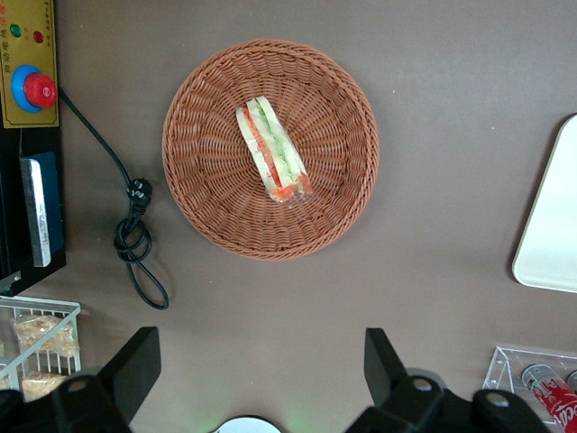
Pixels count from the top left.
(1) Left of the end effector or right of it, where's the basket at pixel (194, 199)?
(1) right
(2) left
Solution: 2
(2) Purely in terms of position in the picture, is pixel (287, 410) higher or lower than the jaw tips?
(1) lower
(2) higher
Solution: 1
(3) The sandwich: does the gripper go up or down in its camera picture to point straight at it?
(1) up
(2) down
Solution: 1
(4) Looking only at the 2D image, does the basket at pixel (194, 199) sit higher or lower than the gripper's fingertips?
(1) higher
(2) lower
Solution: 1
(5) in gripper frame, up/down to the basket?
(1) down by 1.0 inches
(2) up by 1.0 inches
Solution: 2
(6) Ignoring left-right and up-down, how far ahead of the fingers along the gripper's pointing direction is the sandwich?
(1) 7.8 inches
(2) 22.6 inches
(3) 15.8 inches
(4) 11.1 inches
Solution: 4
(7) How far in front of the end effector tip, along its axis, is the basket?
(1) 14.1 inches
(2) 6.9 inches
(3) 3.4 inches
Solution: 1
